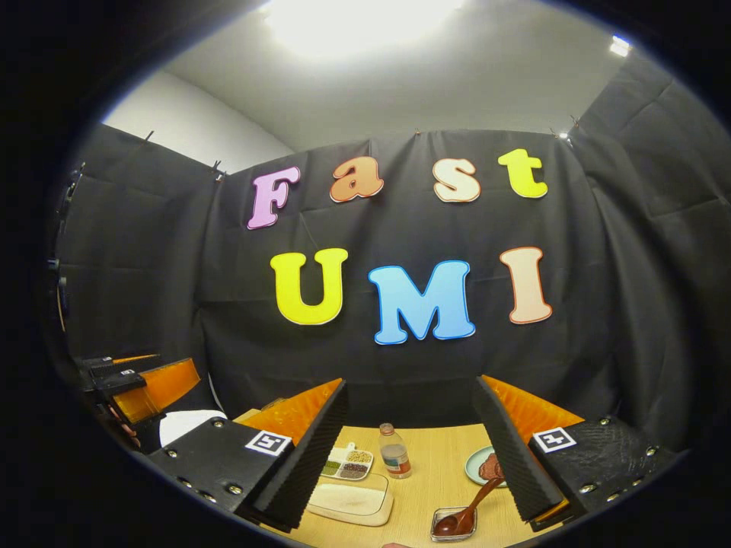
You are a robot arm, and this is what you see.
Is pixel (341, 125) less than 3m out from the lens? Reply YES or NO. YES
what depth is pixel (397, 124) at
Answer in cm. The camera is 196.2cm from pixel (397, 124).
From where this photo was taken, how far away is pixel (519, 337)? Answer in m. 0.679m or so.
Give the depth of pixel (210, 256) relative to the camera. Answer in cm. 98.1cm or so.
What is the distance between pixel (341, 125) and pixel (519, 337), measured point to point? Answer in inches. roughly 98.6in
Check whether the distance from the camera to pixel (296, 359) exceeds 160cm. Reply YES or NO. NO
